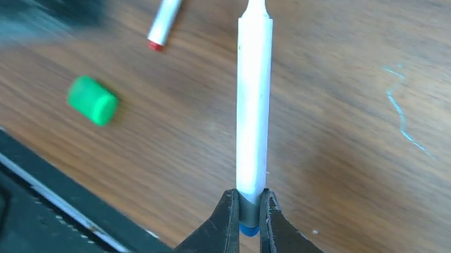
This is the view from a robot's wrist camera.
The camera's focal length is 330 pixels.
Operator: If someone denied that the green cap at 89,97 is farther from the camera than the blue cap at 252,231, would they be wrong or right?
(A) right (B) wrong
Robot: B
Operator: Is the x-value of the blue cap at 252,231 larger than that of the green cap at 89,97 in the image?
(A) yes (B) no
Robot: A
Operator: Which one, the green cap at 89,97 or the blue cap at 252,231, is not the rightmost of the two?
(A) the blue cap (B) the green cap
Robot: B
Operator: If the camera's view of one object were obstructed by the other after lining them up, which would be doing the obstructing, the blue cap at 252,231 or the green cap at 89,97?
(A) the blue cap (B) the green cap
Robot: A
